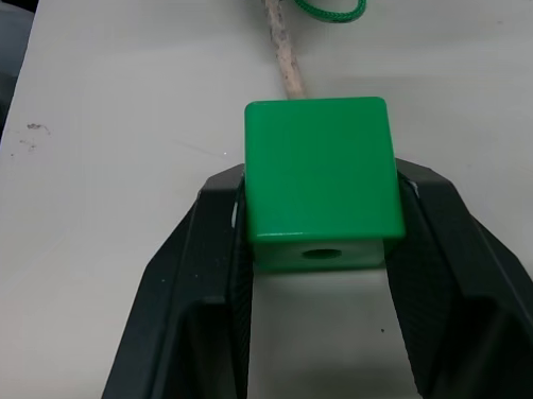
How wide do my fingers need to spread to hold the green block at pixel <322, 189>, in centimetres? Roughly 2.7 centimetres.
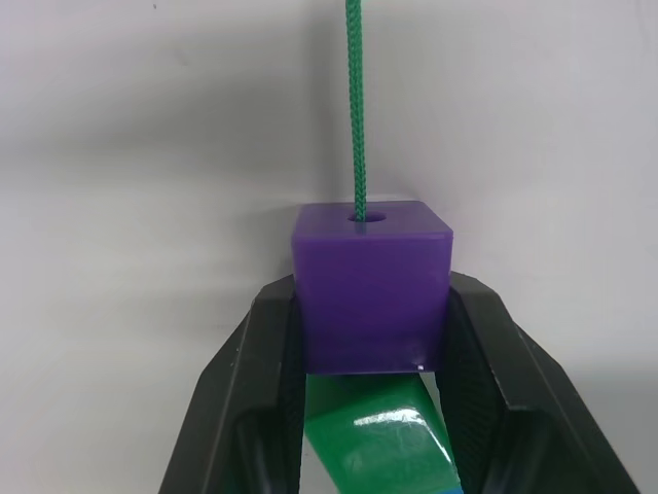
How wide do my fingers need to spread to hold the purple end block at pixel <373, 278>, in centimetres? Roughly 2.8 centimetres.
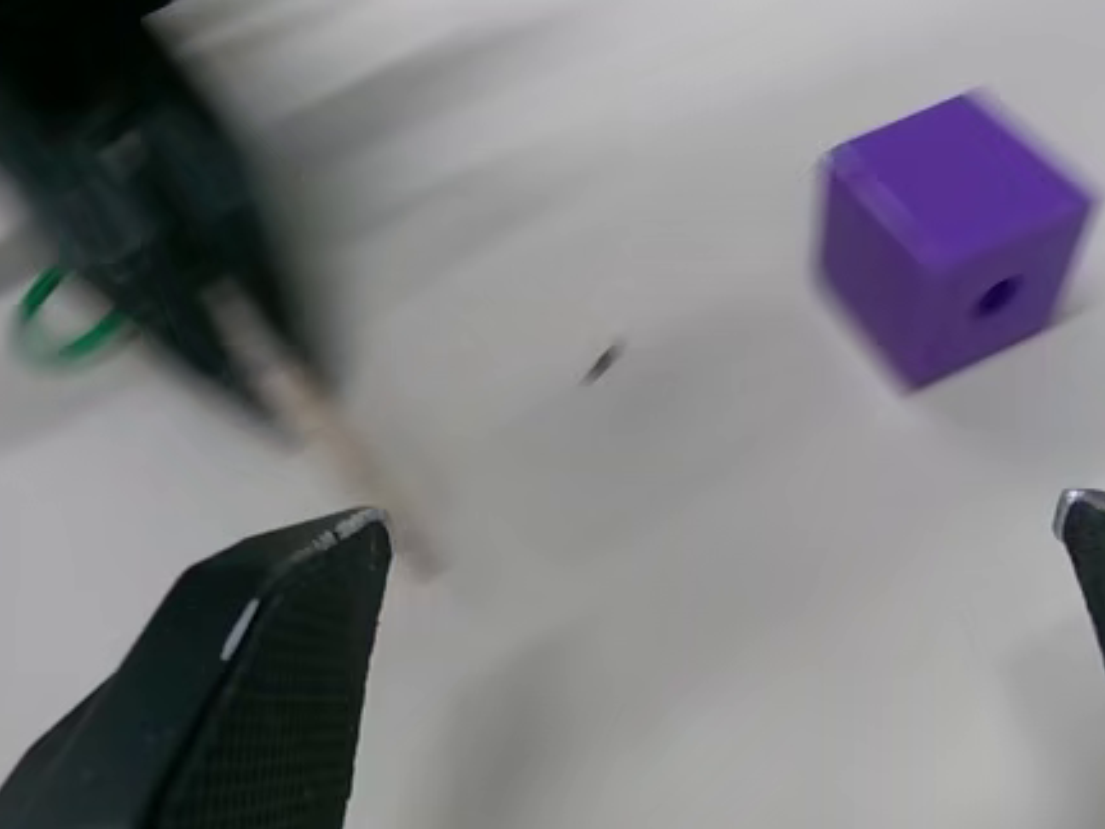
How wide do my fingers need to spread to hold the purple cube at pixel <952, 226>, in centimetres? Roughly 3.9 centimetres.
